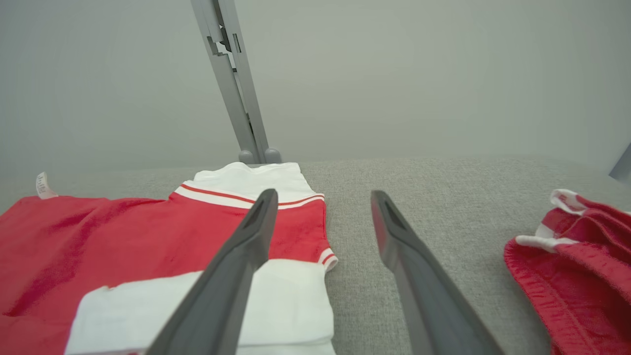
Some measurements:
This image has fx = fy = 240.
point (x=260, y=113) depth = 586mm.
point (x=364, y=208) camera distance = 233mm.
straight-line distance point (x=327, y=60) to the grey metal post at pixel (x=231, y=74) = 213mm.
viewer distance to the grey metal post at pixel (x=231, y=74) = 536mm.
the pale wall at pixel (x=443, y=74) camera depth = 498mm.
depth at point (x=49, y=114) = 617mm.
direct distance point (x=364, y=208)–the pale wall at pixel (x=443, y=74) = 421mm.
